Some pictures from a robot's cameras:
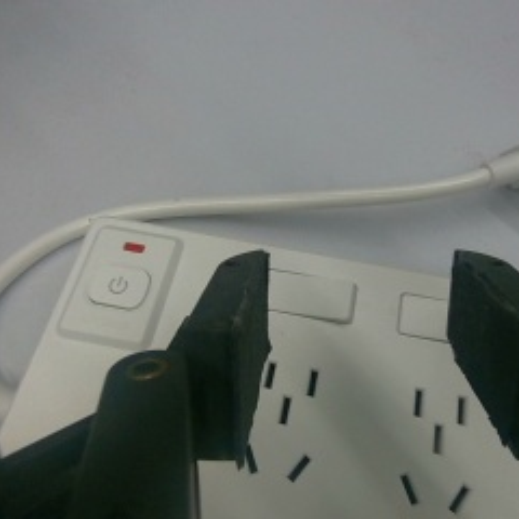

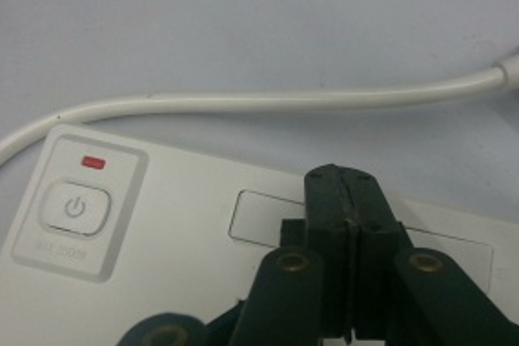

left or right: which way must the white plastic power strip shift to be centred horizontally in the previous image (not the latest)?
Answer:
left
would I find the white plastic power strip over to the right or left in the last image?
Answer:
left
